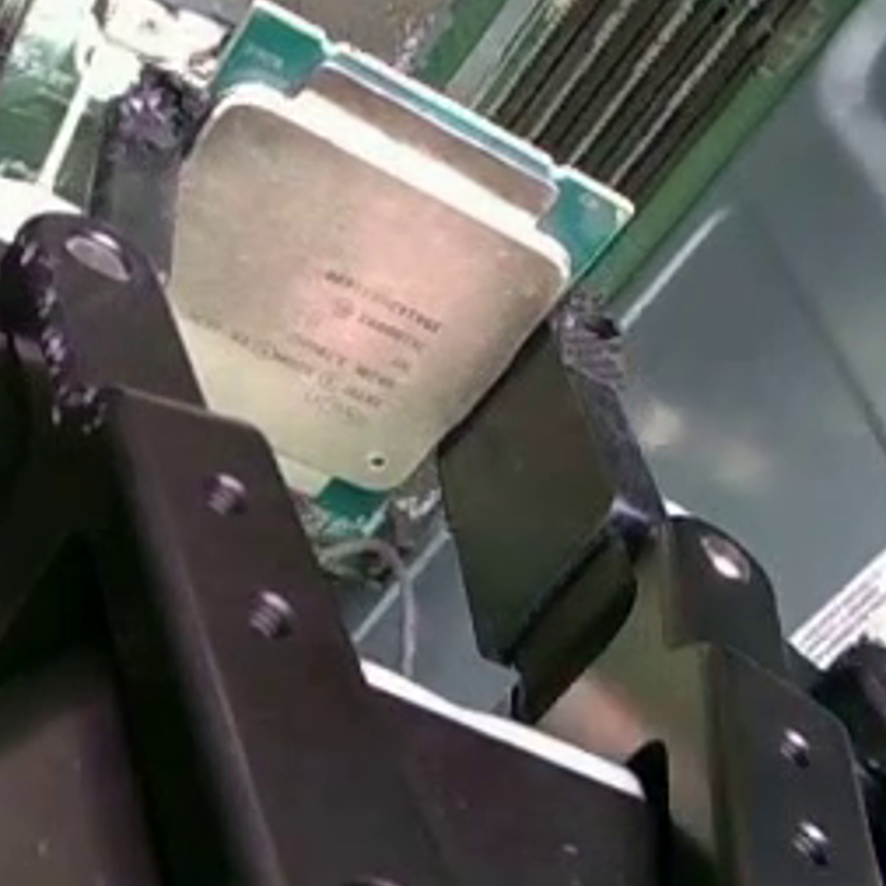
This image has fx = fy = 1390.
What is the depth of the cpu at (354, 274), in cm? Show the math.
Physical size ≈ 4.2 cm
Endpoints: (175, 170), (508, 364)
Apparent size = √((508 - 175)² + (364 - 170)²) = 385 px
Distance = focal length · physical size / apparent size = 1390 · 4.2 / 385 = 15.2 cm
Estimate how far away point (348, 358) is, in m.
0.152
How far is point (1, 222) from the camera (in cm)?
12.3
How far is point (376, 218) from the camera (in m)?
0.141
